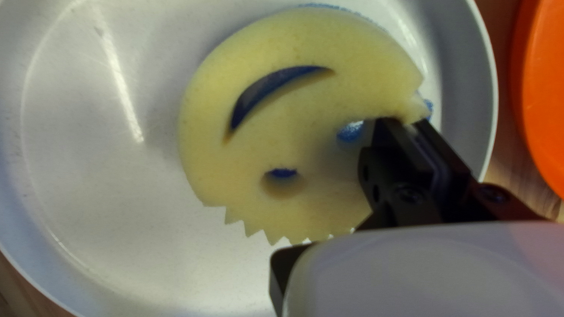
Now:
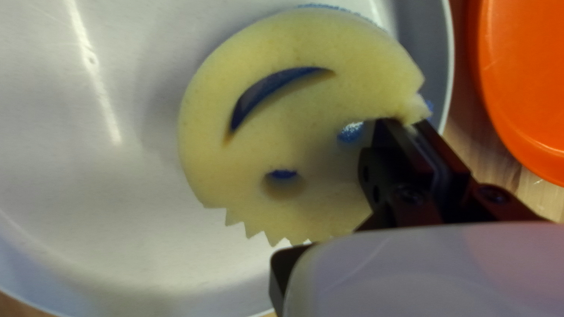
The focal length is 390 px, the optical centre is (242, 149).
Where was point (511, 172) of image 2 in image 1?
[550, 202]
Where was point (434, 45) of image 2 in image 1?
[477, 92]
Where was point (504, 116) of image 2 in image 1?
[545, 151]
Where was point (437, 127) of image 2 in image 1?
[479, 167]
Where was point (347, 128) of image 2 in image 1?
moved
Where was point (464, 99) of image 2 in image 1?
[505, 136]
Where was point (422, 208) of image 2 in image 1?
on the gripper
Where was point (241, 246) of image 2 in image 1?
hidden
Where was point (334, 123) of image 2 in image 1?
moved
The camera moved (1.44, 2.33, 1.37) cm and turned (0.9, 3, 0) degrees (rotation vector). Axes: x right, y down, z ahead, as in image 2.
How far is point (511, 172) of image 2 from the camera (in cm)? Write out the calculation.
Same point in image 1: (550, 202)
Lens distortion: small
Without the rotation = (550, 202) rotated by (-0.9, -3, 0) degrees = (519, 206)
Parallax in y = 206 - 172 = 34 px
Pixels from centre = 206 - 149 = 57 px
Depth = (focal length * move down - pixels from centre * move ahead) / parallax = (390 * 2.33 - 57 * 1.37) / 34 = (908.7 - 78.09) / 34 = 830.61 / 34 = 24.4 cm
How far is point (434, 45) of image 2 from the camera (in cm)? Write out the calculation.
Same point in image 1: (477, 92)
Lens distortion: small
Without the rotation = (477, 92) rotated by (-0.9, -3, 0) degrees = (450, 100)
Parallax in y = 100 - 45 = 55 px
Pixels from centre = 100 - 149 = -49 px
Depth = (focal length * move down - pixels from centre * move ahead) / parallax = (390 * 2.33 - (-49) * 1.37) / 55 = (908.7 - (-67.13)) / 55 = 975.83 / 55 = 17.7 cm
